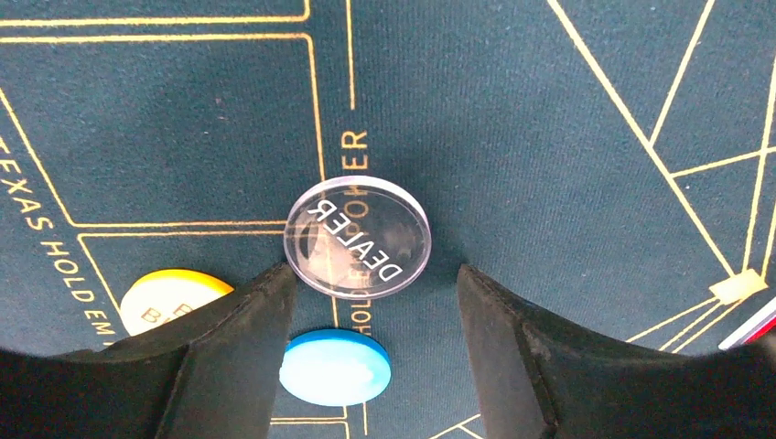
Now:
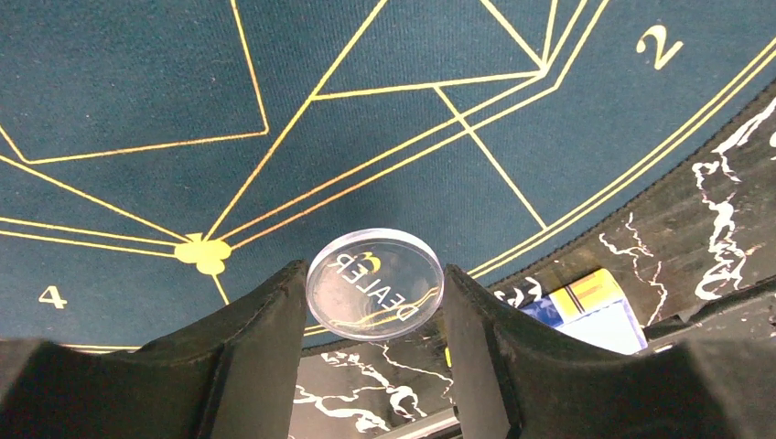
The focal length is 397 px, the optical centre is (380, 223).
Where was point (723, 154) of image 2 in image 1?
out of view
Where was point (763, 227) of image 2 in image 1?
out of view
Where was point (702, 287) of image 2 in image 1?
out of view
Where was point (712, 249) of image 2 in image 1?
out of view
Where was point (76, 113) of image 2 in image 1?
out of view
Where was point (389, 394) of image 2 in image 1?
out of view
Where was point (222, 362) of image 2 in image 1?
on the gripper
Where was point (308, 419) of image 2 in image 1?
out of view
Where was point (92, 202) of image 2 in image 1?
out of view
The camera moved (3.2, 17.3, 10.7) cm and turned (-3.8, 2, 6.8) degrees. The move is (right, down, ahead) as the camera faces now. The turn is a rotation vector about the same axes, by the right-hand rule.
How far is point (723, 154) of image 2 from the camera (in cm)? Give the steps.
Same point in image 1: out of view, so can't triangulate
Estimated depth ≈ 18.1 cm
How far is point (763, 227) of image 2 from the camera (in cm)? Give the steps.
Same point in image 1: out of view, so can't triangulate
Estimated depth ≈ 21.5 cm
